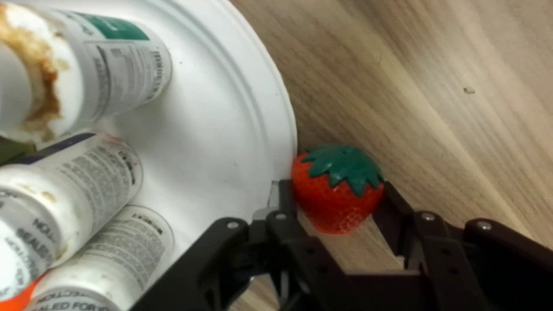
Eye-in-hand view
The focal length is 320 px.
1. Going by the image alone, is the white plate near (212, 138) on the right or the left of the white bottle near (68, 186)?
right
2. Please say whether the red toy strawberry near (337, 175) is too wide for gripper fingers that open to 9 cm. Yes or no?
no
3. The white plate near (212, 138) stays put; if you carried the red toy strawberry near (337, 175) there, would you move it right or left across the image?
left
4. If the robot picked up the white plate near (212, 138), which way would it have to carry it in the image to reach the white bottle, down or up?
down
